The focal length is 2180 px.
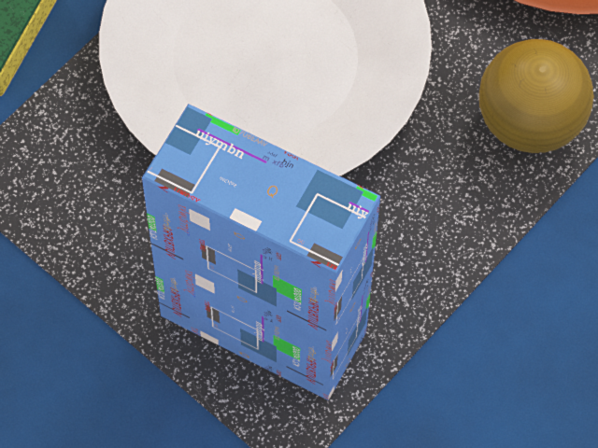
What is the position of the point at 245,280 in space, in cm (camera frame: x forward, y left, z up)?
(96.3, 2.4, -2.5)

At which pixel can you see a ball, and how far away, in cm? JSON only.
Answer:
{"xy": [535, 95], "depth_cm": 105.6}

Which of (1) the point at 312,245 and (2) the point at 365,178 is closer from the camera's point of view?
(1) the point at 312,245

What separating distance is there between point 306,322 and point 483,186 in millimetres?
166

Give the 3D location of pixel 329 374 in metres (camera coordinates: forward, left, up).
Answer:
(1.015, -0.014, -0.070)

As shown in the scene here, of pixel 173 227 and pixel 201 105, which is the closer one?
pixel 173 227

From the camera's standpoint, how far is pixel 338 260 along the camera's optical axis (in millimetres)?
902

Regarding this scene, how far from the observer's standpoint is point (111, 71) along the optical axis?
3.599ft

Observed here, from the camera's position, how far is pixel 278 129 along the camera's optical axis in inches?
43.42

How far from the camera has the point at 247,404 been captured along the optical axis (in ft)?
3.44

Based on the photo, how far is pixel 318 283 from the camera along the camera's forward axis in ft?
3.02

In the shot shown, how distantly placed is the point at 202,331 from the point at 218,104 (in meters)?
0.13

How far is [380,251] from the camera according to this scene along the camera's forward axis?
1081 mm

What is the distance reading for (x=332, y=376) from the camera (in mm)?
1024

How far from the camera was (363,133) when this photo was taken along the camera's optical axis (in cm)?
109.0

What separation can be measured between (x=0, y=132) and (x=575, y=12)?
0.980 feet

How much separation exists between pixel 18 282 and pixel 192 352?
0.309 feet

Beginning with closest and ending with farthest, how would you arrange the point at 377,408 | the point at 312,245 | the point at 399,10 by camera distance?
the point at 312,245 → the point at 377,408 → the point at 399,10
